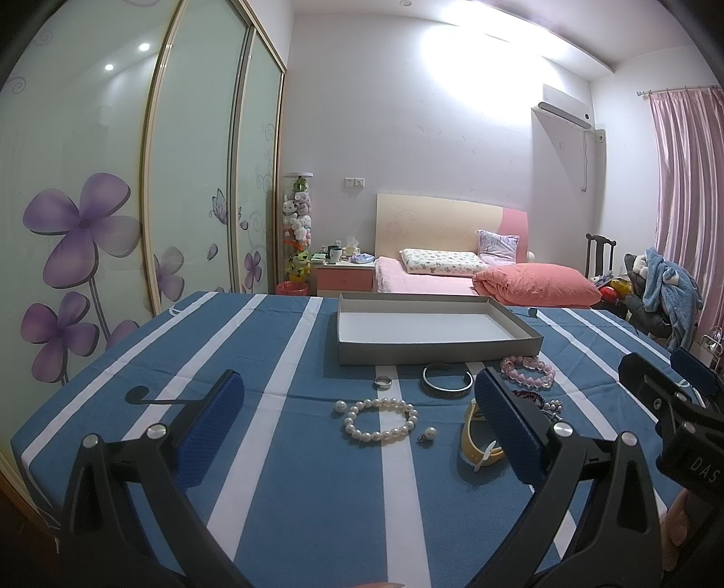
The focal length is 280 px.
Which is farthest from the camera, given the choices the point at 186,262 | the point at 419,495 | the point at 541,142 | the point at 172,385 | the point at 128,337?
the point at 541,142

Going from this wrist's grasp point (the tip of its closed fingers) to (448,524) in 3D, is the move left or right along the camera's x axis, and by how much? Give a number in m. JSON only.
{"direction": "right", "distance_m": 0.066}

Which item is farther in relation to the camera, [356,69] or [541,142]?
[541,142]

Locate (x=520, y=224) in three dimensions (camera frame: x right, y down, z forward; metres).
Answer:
(1.506, -0.674, 2.268)

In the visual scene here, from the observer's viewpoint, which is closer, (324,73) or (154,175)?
(154,175)

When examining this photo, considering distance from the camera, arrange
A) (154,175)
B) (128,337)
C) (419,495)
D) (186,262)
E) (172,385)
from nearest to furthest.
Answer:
(419,495) → (172,385) → (128,337) → (154,175) → (186,262)

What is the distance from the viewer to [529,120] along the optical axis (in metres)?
2.017

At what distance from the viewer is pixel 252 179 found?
5.591ft

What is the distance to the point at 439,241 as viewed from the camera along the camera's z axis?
2.327m

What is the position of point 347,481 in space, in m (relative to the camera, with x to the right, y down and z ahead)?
(-0.011, 0.153, 0.191)

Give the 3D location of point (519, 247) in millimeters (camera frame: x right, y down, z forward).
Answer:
(1496, -454, 2297)

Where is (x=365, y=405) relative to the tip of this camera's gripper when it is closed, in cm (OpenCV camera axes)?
(0.5, 8.4, 15.2)

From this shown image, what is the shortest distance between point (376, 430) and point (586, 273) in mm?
2857

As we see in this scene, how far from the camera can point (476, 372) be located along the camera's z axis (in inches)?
13.67

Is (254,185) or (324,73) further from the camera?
(324,73)

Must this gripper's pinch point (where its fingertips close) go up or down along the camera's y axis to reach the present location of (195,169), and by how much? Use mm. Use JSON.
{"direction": "up", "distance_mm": 623}

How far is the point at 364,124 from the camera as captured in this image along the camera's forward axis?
2094mm

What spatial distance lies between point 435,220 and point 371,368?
2.161 meters

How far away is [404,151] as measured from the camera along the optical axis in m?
2.173

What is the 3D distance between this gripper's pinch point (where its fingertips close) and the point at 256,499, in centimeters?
15.2

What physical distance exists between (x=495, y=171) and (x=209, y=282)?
249.9 centimetres

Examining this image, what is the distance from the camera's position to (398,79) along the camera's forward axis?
6.391ft

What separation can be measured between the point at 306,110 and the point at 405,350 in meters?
2.464

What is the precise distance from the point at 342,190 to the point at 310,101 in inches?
35.80

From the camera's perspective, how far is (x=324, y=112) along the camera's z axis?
205.5cm

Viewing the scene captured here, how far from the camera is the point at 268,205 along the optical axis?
2.124 metres

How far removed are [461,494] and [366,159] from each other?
2423 millimetres
